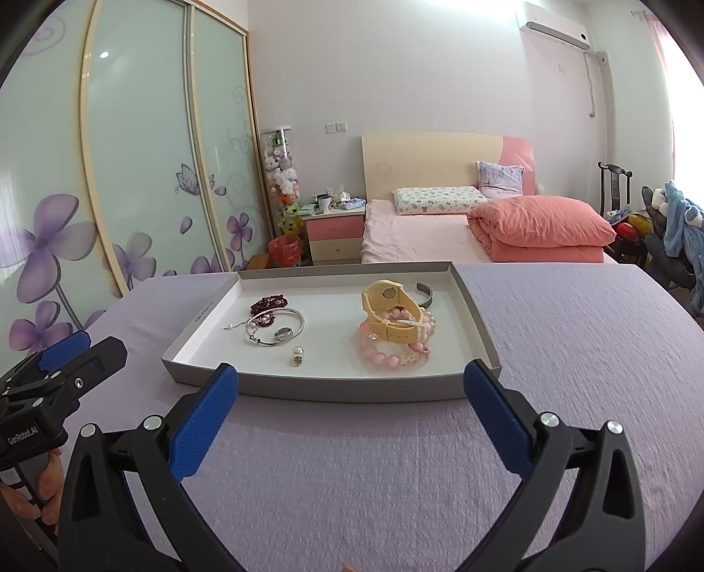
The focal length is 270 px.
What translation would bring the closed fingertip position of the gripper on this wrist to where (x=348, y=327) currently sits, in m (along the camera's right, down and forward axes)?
(-0.004, 0.011, 0.177)

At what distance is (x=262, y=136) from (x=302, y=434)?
2305 mm

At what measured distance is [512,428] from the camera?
6.4cm

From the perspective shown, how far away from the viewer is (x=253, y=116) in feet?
6.110

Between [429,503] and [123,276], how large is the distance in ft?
4.078

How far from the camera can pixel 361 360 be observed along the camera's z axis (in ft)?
0.852

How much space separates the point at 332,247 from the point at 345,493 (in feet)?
6.442

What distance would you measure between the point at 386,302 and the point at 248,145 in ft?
6.982

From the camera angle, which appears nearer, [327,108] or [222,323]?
[222,323]

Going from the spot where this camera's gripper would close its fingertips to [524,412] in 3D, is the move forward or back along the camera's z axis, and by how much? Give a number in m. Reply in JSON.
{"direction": "back", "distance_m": 0.064}

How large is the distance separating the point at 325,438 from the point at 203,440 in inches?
5.41

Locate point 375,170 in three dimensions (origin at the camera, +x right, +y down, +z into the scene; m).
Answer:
(0.191, -0.907, 2.005)

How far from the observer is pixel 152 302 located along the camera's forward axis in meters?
0.417

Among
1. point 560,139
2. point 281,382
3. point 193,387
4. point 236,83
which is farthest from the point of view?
point 560,139

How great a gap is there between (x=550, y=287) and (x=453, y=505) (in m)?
0.339

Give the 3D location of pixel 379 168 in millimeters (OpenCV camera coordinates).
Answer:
(222, -926, 1993)

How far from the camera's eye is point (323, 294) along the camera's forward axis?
37.5cm

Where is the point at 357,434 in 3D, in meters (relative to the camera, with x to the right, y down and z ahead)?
(0.005, 0.115, 0.188)

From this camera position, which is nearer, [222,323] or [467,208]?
[222,323]

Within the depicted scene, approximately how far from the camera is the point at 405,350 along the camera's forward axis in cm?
25.0

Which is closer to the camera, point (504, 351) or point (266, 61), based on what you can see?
point (504, 351)

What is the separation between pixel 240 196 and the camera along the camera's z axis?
1816 millimetres

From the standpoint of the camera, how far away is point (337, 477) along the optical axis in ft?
0.511

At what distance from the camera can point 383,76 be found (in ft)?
5.497

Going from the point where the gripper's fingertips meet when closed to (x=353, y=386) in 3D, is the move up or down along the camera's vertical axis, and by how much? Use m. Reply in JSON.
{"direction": "down", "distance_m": 0.041}

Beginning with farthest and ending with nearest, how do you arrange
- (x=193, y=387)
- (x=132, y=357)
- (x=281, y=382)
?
(x=132, y=357) → (x=193, y=387) → (x=281, y=382)

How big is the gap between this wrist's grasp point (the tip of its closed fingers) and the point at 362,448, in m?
0.097
